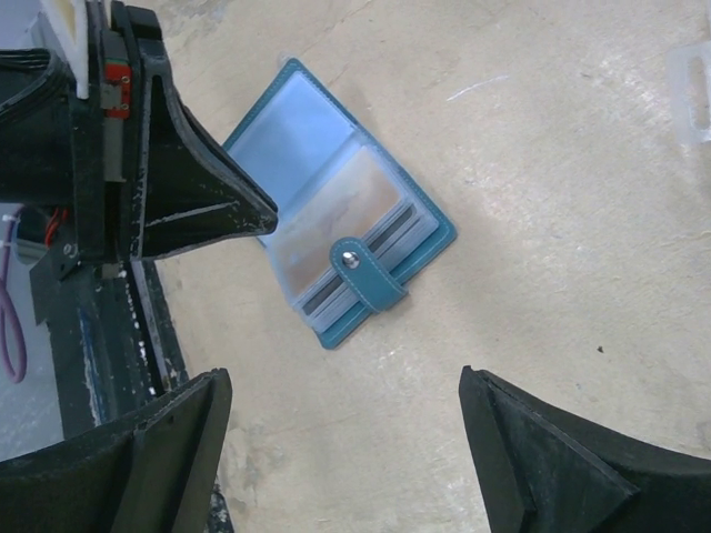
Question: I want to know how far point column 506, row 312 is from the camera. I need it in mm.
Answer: 242

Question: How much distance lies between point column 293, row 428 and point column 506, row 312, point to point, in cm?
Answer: 14.6

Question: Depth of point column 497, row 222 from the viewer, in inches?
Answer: 10.0

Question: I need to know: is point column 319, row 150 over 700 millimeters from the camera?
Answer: no

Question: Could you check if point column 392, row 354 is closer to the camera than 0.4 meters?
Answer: yes

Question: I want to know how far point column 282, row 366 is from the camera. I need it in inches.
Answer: 12.1

